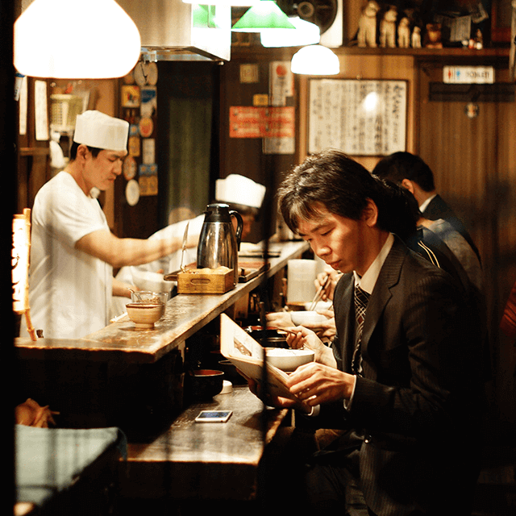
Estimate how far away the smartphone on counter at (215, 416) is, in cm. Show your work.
Opposite edges: (196, 416), (230, 416)
Physical size ≈ 11.5 cm
Size in pixels = 230 − 196 = 34 px
Focal length ≈ 730 px
Depth = focal length × physical size ÷ size in pixels = 730 × 11.5 ÷ 34 = 246.9 cm
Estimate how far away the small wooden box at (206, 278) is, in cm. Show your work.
Opposite edges: (177, 280), (233, 280)
Physical size ≈ 24.6 cm
Size in pixels = 233 − 177 = 56 px
Depth = focal length × physical size ÷ size in pixels = 730 × 24.6 ÷ 56 = 320.7 cm
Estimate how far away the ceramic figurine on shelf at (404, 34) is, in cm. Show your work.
Opposite edges: (404, 17), (404, 47)
Physical size ≈ 24.1 cm
Size in pixels = 47 − 17 = 30 px
Depth = focal length × physical size ÷ size in pixels = 730 × 24.1 ÷ 30 = 586.4 cm
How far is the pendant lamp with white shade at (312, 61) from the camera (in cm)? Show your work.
Opposite edges: (291, 61), (339, 61)
Physical size ≈ 30.6 cm
Size in pixels = 339 − 291 = 48 px
Depth = focal length × physical size ÷ size in pixels = 730 × 30.6 ÷ 48 = 465.4 cm
